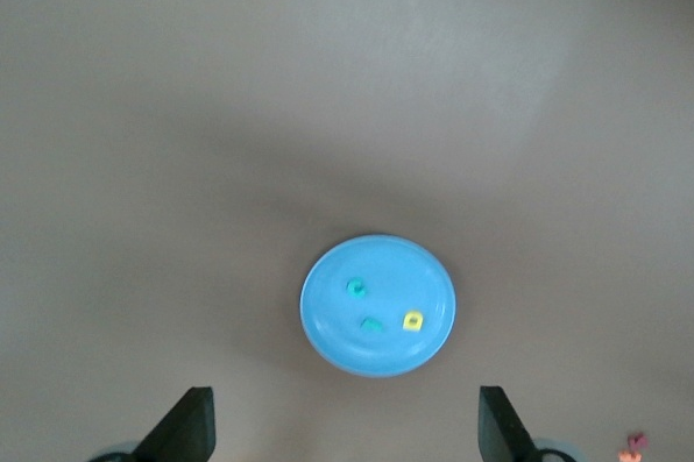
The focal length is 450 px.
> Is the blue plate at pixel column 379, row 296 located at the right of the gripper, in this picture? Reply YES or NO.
YES
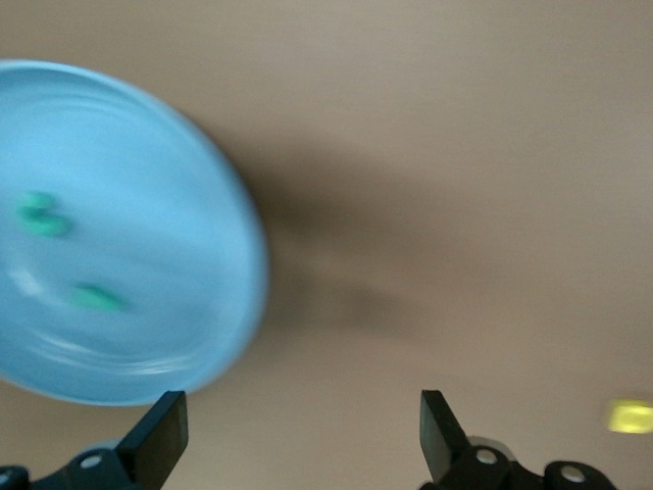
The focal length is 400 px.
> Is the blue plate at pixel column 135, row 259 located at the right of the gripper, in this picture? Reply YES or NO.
NO
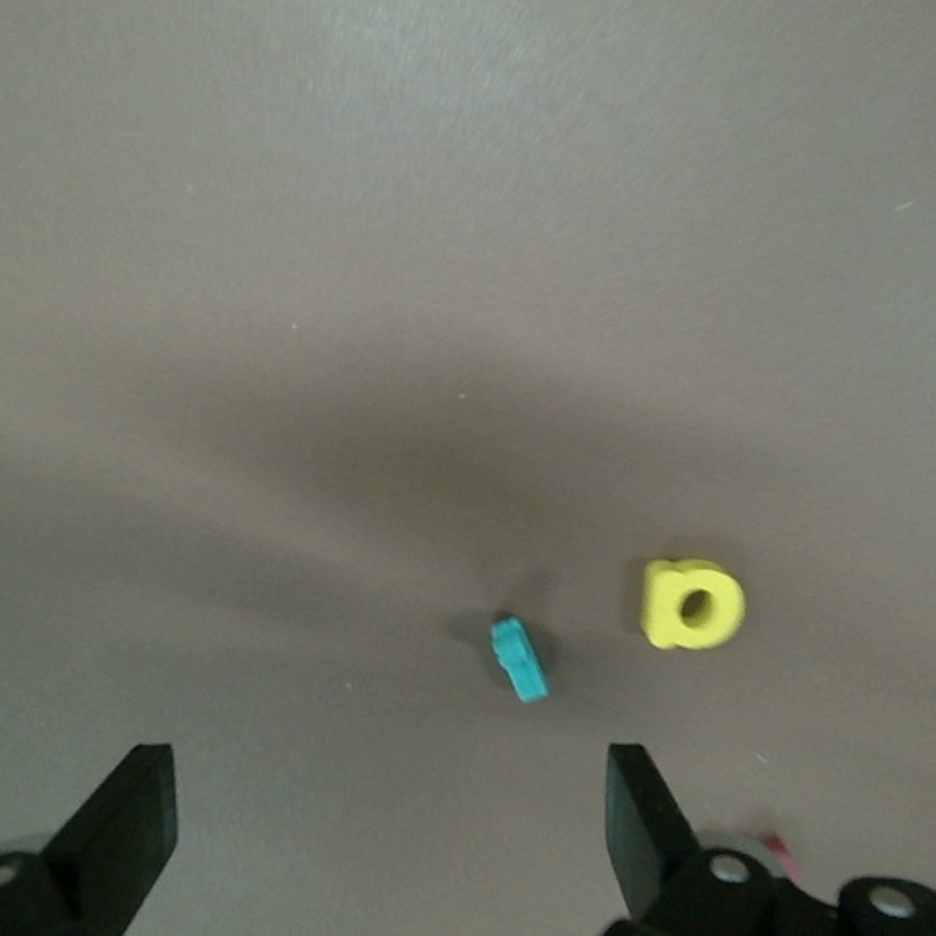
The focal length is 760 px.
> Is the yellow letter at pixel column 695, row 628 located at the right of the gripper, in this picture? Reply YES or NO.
YES
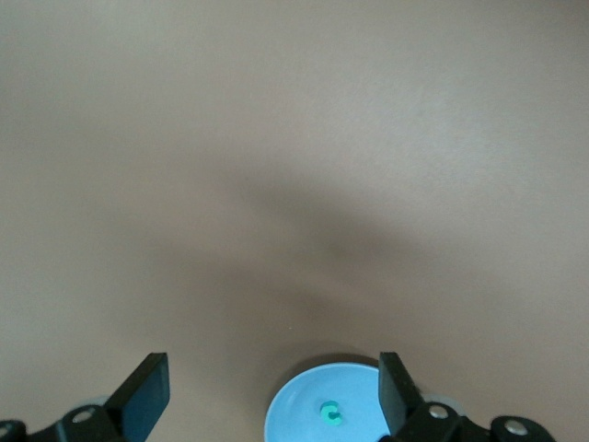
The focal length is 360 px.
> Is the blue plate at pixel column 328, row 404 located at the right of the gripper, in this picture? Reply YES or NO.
YES
